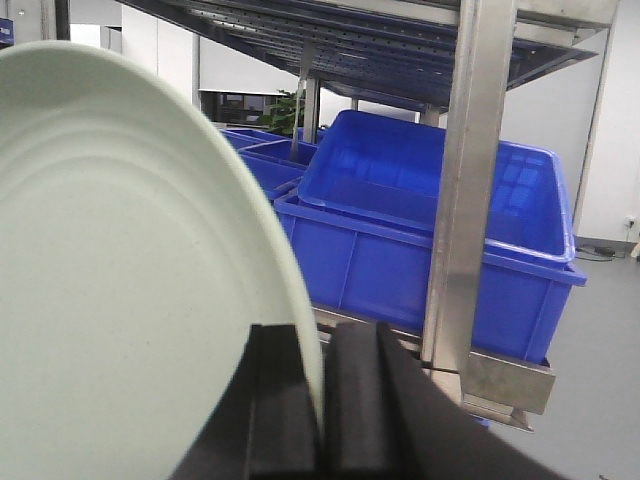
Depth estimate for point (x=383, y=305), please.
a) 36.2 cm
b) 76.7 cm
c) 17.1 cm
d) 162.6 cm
b

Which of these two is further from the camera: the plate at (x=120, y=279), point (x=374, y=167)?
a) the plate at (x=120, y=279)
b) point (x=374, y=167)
b

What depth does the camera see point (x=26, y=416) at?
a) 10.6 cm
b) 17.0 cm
b

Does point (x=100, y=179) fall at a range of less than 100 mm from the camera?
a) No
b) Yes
a

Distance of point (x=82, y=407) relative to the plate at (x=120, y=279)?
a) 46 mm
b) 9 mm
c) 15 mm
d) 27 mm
a

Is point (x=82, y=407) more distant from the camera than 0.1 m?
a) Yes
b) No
a

